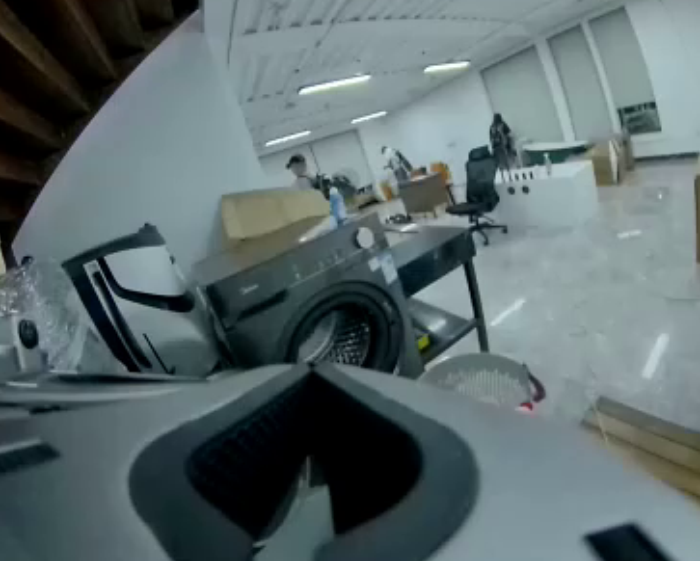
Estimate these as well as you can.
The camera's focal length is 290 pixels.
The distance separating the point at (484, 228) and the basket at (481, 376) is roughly 3.00 m.
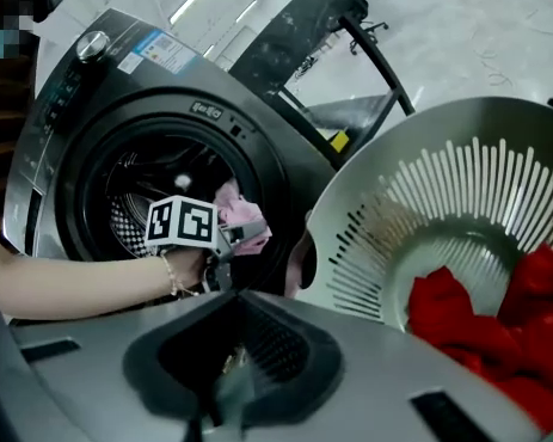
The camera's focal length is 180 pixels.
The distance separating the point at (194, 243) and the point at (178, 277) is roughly 0.06 m.
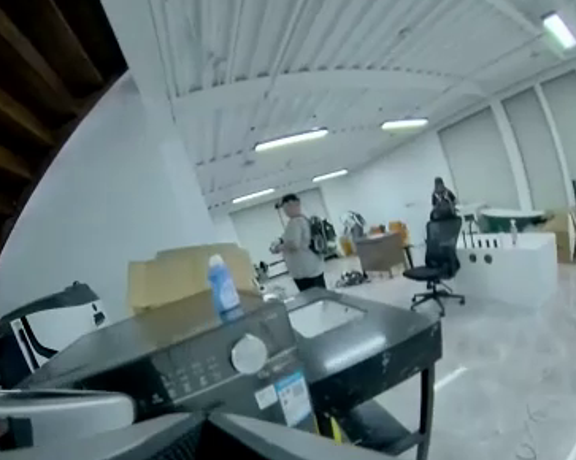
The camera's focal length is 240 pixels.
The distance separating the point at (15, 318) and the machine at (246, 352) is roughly 1.24 m.
